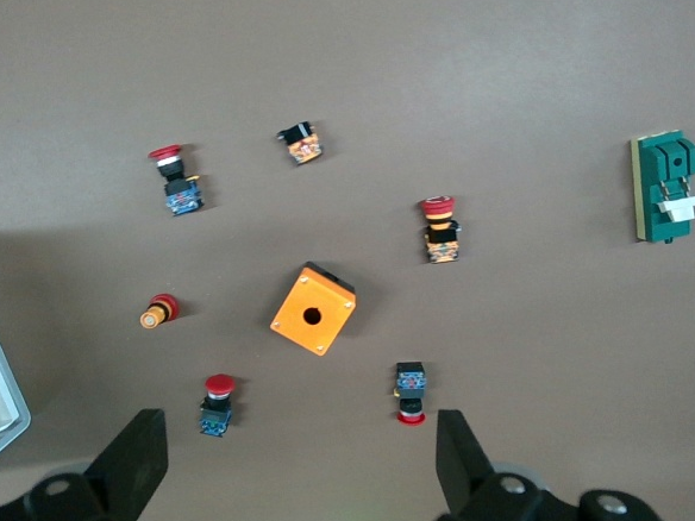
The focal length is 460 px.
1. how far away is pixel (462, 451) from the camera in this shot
Approximately 12.2 cm.
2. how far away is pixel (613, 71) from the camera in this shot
Approximately 51.8 cm.
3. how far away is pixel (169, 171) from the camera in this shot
Approximately 53.1 cm.
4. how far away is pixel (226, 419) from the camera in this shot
Approximately 61.3 cm.
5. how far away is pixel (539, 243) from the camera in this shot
Approximately 56.8 cm.
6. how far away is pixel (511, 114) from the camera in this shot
Approximately 53.2 cm.
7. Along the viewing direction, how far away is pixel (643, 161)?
It's about 52.2 cm away.
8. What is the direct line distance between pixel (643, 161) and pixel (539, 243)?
Around 14.1 cm.
